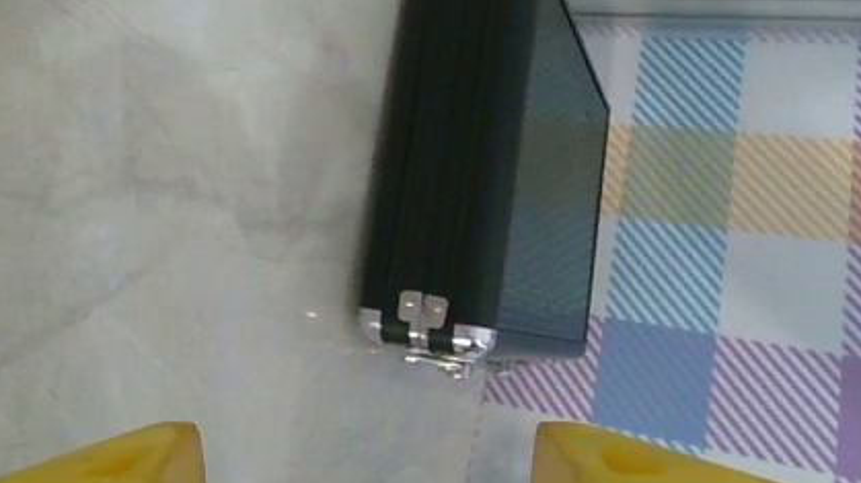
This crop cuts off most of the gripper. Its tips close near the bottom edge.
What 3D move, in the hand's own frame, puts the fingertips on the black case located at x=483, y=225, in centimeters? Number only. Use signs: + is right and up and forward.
[5.4, -11.0, 24.1]
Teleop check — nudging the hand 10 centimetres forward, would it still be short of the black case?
yes
